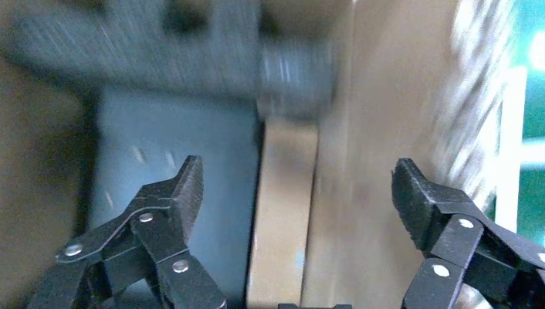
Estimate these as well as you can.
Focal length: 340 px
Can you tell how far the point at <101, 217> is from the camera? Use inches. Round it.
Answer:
13 in
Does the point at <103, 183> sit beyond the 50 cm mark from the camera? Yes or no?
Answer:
no
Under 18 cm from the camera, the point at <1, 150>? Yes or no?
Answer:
no
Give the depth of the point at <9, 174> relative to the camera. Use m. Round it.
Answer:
0.27 m
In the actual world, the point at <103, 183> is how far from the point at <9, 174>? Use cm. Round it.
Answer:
7 cm
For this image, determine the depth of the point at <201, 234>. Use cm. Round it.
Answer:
33 cm
